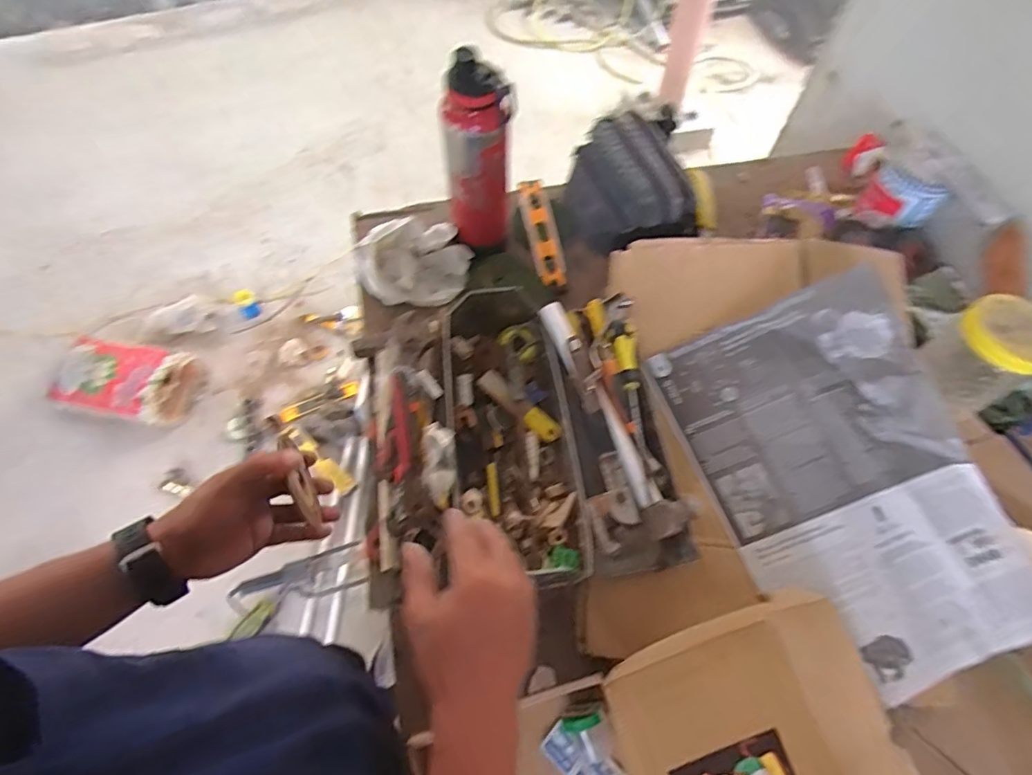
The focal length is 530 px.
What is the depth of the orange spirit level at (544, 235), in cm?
87.5
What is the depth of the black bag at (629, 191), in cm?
85.3
